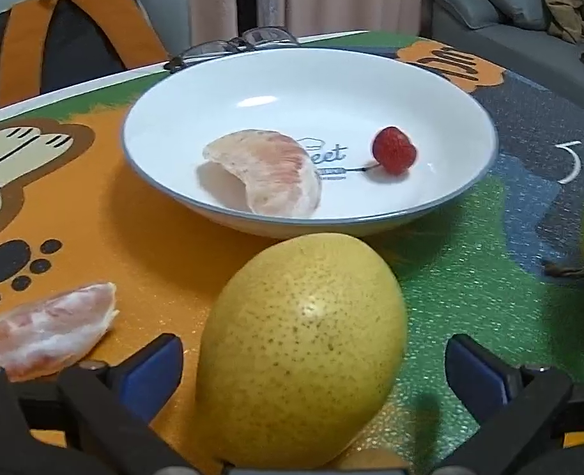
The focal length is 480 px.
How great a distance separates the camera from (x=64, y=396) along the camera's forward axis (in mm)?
82

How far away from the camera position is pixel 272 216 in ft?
0.580

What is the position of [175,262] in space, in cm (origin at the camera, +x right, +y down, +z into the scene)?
(-5.4, 1.2, 21.6)

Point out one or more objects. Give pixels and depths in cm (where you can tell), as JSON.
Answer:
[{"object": "segment", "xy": [266, 171], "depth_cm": 21.0}, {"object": "pear", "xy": [301, 345], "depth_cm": 10.8}, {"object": "plate", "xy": [308, 133]}, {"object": "worktop", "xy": [480, 312], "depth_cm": 19.1}]

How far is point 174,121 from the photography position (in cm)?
27.0

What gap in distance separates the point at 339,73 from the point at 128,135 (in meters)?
0.160

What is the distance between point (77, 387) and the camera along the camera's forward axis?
8.4 cm

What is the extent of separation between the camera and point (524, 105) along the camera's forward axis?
14.08 inches

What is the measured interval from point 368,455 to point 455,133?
18.7 cm

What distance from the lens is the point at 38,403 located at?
0.080 meters

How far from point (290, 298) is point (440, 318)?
3.88 inches

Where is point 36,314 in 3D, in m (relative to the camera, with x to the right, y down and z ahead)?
(-0.097, 0.029, 0.160)

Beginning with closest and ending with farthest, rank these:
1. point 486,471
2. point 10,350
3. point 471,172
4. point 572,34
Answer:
point 486,471 → point 10,350 → point 471,172 → point 572,34

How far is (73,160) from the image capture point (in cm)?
29.1

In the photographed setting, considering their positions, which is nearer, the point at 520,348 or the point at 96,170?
the point at 520,348

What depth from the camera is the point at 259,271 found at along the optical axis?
124mm

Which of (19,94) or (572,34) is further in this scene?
(572,34)

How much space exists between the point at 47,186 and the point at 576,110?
42.2cm
